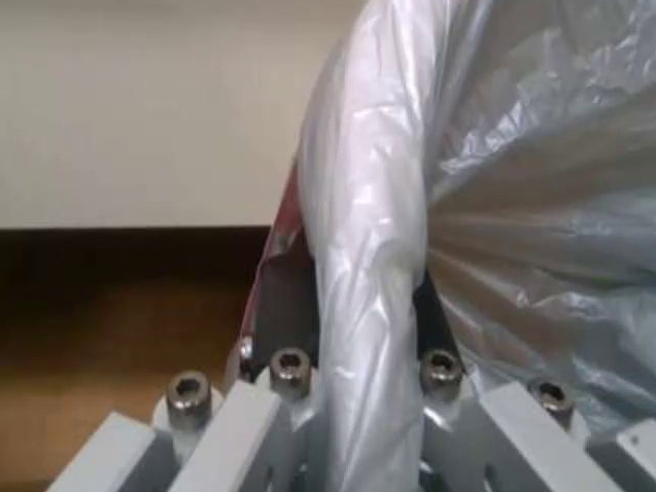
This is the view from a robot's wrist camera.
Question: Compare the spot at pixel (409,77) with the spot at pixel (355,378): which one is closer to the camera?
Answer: spot at pixel (355,378)

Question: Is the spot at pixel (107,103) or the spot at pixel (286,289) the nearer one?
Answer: spot at pixel (286,289)

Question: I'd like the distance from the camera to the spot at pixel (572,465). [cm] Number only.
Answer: 7.7

